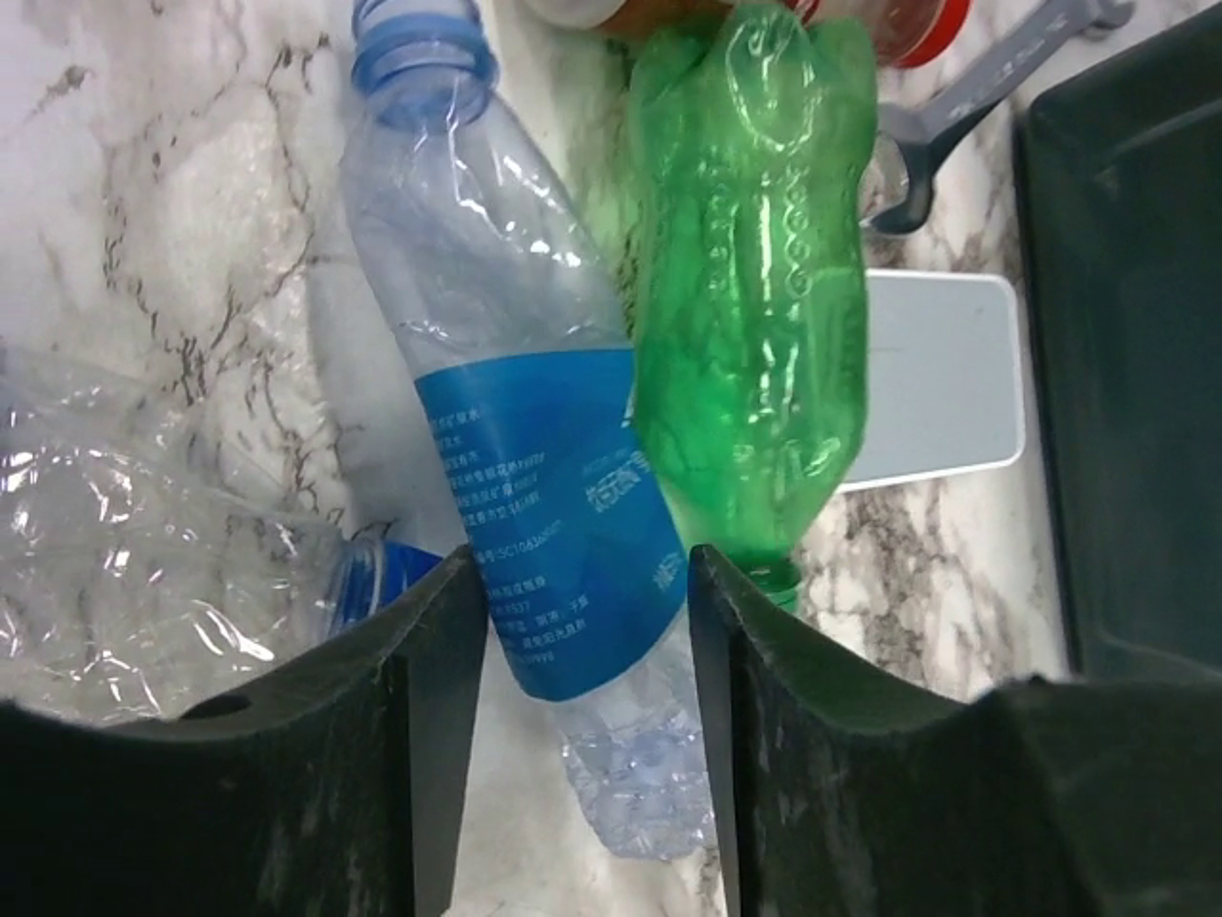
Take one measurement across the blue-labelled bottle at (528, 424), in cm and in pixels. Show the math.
Real size ≈ 4.1 cm
Endpoints: (439, 457), (631, 387)
Size in the image = sqrt((631 - 439)^2 + (457 - 387)^2) = 204 px
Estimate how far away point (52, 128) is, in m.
0.153
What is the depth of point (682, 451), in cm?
18.5
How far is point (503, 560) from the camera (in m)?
0.136
